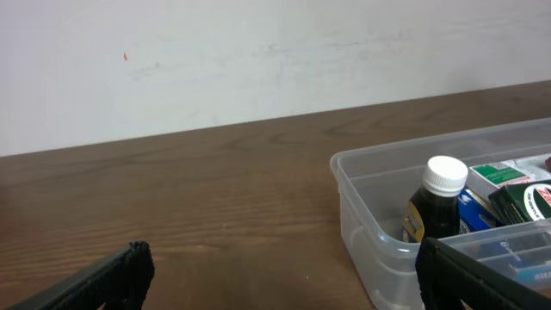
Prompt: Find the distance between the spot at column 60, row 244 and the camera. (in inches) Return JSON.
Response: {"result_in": 13.7}

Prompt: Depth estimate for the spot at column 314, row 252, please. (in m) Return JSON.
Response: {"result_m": 0.301}

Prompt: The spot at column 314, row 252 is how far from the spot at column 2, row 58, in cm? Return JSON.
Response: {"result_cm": 64.2}

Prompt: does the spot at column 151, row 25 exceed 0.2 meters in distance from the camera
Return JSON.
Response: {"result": true}

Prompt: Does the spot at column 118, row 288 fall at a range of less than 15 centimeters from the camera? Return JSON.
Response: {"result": true}

